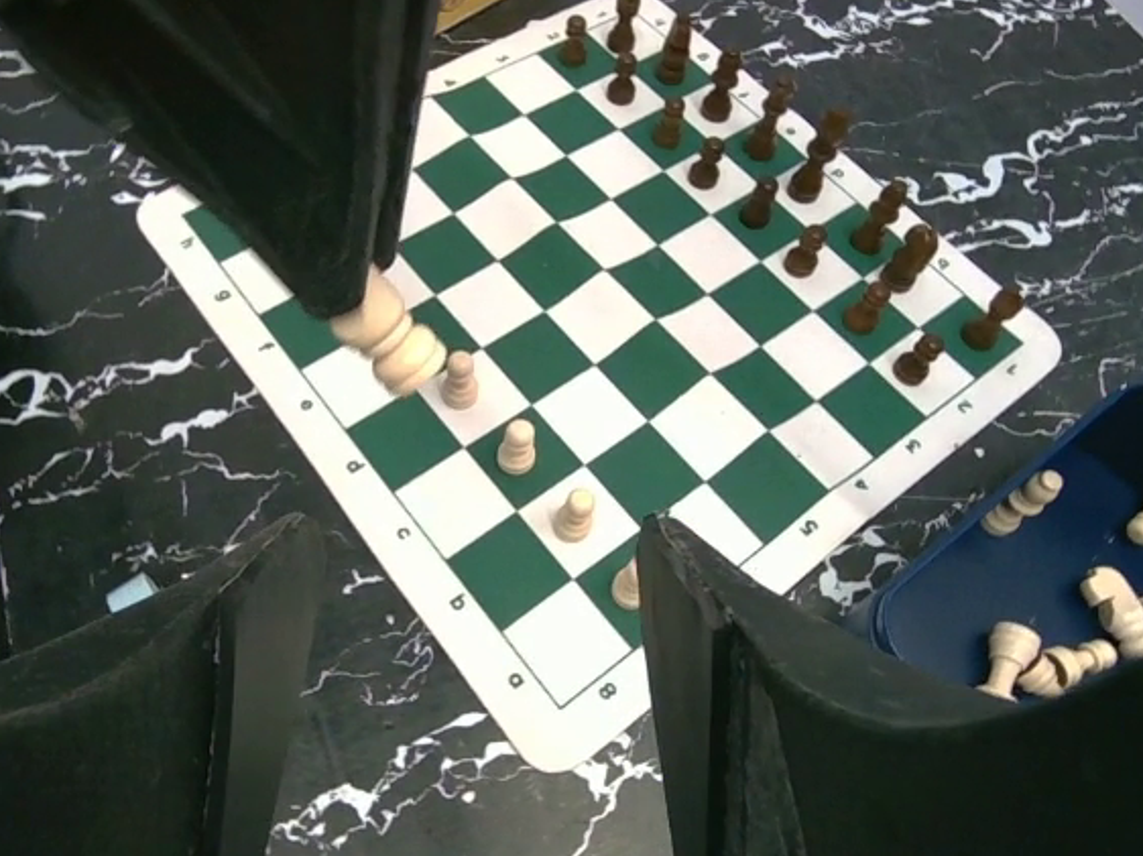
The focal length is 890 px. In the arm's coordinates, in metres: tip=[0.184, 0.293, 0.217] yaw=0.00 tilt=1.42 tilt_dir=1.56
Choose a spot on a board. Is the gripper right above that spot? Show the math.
Board: at (546, 356)
Going straight down, the gripper lands at: (462, 762)
Error right in the image ≈ 0.034 m
Error up in the image ≈ 0.177 m
Image right, in the arm's axes = (cos(yaw), sin(yaw)) = (cos(0.00), sin(0.00)) = (1.000, 0.000)
Image up, in the arm's axes = (-sin(yaw), cos(yaw)) = (0.000, 1.000)
Move = error right × image right + error up × image up = 0.034 × (1.000, 0.000) + 0.177 × (0.000, 1.000) = (0.034, 0.177) m
Target = tip + move = (0.184, 0.293) + (0.034, 0.177) = (0.218, 0.470) m
Distance to move = √(0.034² + 0.177²) = 0.180 m
Lined up (within 0.02 m)? 0.180 ≥ 0.02, so no
